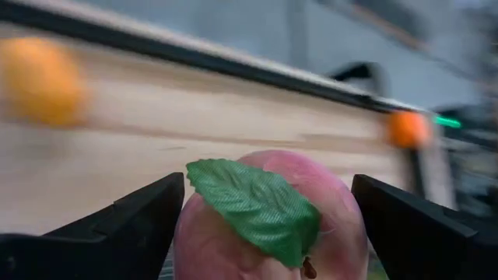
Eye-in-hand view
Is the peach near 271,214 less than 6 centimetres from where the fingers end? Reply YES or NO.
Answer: YES
